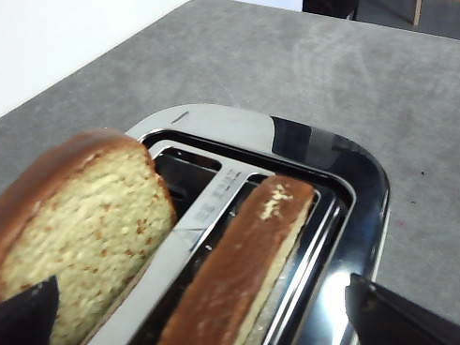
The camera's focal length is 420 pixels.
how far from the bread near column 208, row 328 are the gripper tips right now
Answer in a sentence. Distance from the claw tips to the bread near column 208, row 328 is estimated at 0.018 metres.
